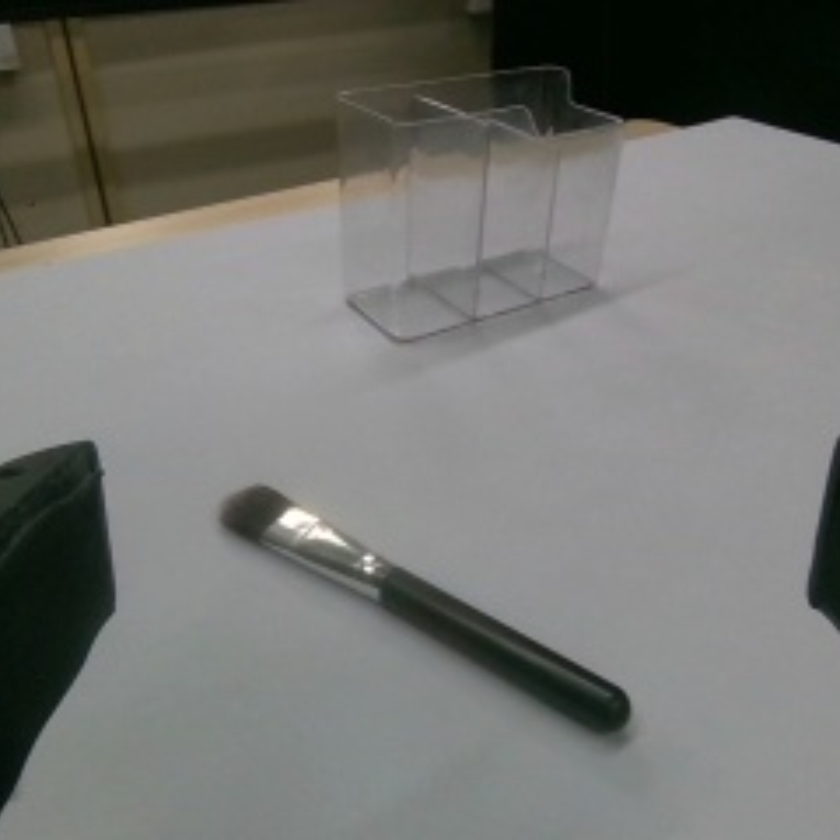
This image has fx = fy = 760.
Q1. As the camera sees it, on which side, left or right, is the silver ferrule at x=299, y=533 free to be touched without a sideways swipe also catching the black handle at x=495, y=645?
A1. left

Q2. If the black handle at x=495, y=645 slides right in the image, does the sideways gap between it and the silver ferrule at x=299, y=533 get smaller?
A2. no

